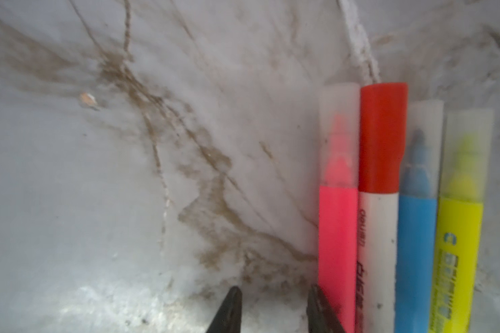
how much to move the arm left or right and up or down so it lines up with the pens at (416, 248)
Report lengths in cm.

5.7 centimetres to the right, 1.9 centimetres up

Robot self-check: advance 2 centimetres in gripper direction; still short of the pens at (416, 248)?

No

